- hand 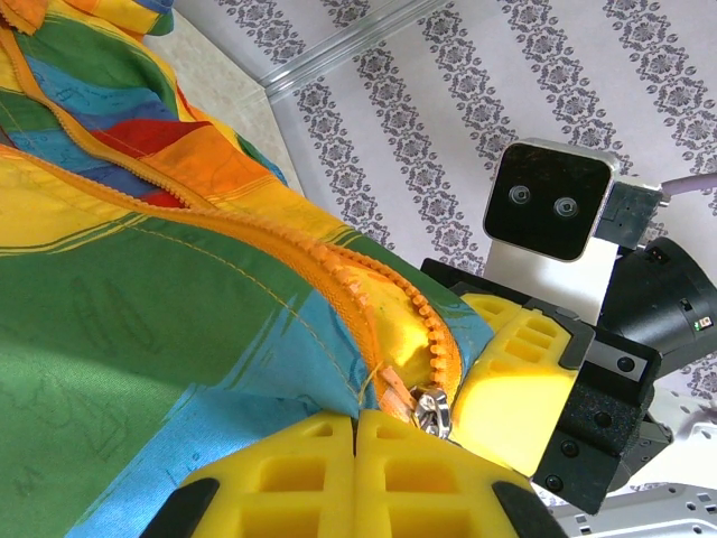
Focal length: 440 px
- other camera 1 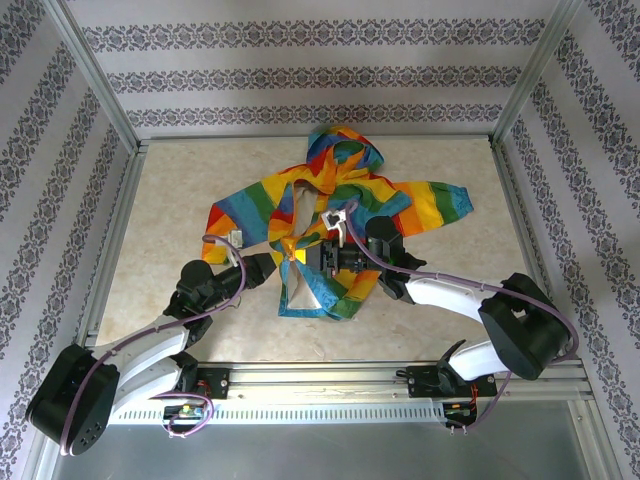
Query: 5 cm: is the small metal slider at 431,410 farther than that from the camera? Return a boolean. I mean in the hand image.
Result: true
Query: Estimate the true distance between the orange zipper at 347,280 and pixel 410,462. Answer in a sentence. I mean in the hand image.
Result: It comes to 4.3 cm.
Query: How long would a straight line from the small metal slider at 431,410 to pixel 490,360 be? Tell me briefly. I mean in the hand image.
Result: 2.6 cm or so.
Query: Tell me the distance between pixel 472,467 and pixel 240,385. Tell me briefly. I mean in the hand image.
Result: About 4.8 cm apart.
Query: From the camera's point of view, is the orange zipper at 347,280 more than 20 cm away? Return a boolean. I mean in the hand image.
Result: false
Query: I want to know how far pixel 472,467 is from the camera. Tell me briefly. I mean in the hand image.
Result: About 6.8 cm from the camera.
